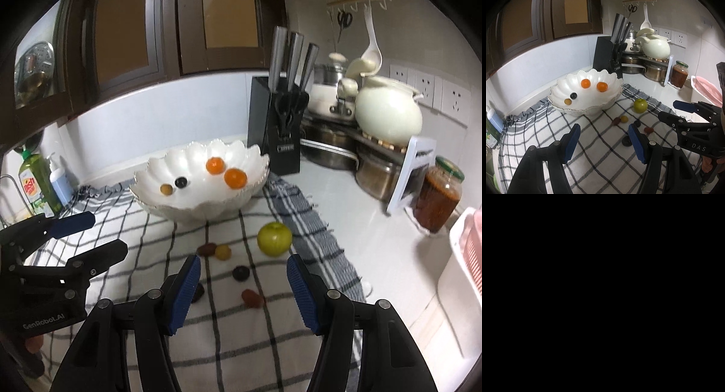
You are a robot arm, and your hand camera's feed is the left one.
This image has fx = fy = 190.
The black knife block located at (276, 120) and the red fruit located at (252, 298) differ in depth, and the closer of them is the red fruit.
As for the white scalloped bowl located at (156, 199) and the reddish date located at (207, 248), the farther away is the white scalloped bowl.
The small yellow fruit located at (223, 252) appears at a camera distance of 25 centimetres.
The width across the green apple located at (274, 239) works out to 5 centimetres.
